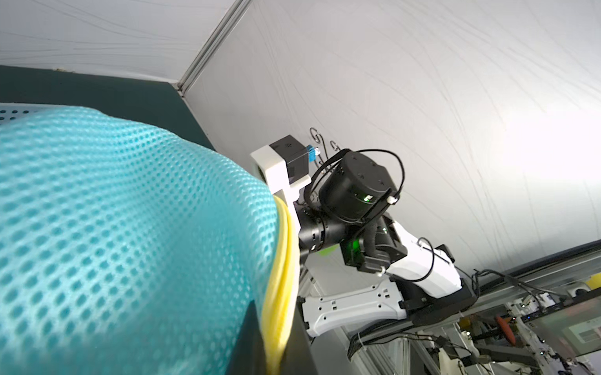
How far is the spot at pixel (184, 163) from where the picture was taken?
[A] 6 cm
[B] 8 cm
[C] 11 cm
[D] 4 cm
C

What's the camera's distance to the spot at pixel (43, 113)?
[A] 11 cm
[B] 8 cm
[C] 23 cm
[D] 16 cm
B

Which one is farther, camera-wise: the spot at pixel (196, 185) or the spot at pixel (365, 15)?
[A] the spot at pixel (196, 185)
[B] the spot at pixel (365, 15)
B

camera to the spot at pixel (51, 17) distance pls
[A] 32 cm
[B] 47 cm
B

Checking: how far is the spot at pixel (54, 11) from my camera right now?
[A] 90 cm
[B] 47 cm
[C] 24 cm
[D] 173 cm
B

Is the spot at pixel (106, 179) out past 5 cm from the camera?
[A] Yes
[B] No
A

How far is the spot at pixel (365, 15) to the spot at pixel (51, 17)?
[A] 139 cm
[B] 19 cm
[C] 72 cm
[D] 37 cm
C

